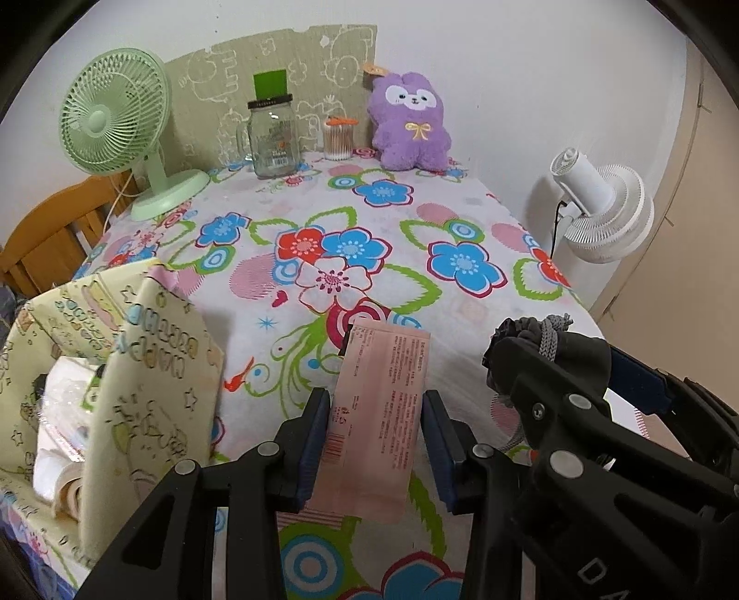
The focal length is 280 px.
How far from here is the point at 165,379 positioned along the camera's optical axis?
109mm

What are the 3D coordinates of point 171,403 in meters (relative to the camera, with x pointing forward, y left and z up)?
(0.110, 0.099, -0.040)

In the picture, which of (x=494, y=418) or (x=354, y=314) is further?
(x=354, y=314)

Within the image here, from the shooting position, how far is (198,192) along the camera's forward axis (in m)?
0.394

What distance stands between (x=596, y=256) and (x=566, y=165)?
0.713ft

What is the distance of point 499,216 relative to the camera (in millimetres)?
340

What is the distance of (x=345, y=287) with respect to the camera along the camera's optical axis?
0.780 feet

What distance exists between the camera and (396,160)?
40.2 centimetres

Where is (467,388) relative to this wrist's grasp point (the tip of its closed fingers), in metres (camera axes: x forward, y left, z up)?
(0.052, -0.065, -0.010)

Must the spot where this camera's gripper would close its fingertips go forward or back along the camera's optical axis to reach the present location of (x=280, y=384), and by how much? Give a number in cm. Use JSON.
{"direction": "forward", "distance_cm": 5.0}

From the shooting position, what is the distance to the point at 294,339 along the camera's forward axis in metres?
0.205

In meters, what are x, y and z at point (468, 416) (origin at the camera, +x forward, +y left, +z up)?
(0.170, -0.062, -0.060)

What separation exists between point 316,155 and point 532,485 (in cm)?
57.9

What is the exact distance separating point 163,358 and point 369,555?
5.81 inches

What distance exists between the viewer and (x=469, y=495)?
0.205 feet

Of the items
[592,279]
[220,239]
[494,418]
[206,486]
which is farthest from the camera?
[592,279]

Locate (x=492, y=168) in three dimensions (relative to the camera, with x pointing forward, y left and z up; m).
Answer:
(0.574, -0.292, 0.375)

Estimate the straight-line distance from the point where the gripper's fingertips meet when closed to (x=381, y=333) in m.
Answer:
0.031

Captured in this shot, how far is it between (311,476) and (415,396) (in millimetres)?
57

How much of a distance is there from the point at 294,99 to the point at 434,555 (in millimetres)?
655

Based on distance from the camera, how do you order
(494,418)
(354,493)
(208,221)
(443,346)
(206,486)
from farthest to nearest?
(208,221), (443,346), (494,418), (354,493), (206,486)

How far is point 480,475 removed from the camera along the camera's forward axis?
6.8cm

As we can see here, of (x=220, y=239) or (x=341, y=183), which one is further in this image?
(x=341, y=183)

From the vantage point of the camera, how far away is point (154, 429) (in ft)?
0.301

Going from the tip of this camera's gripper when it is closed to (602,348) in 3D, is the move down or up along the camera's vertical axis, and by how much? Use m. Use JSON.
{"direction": "up", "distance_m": 0.023}

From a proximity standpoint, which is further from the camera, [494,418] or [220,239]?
[220,239]

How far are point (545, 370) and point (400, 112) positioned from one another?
18.23 inches
